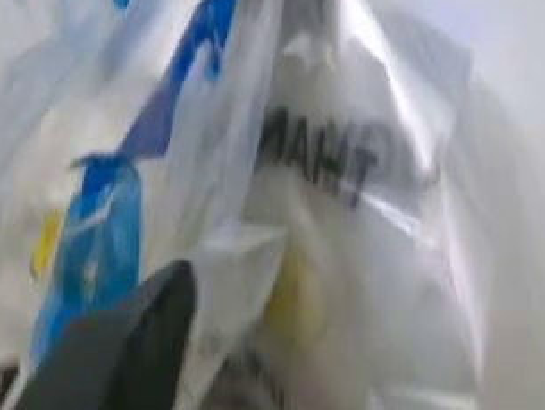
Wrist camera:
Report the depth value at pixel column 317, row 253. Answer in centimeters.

39.9cm

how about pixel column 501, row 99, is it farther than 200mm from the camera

yes

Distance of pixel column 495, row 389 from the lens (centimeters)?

43.2cm

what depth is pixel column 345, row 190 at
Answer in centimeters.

38.4cm

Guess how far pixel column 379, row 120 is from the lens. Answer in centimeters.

37.1cm

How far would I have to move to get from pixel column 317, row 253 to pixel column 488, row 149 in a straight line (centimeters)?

13.8cm

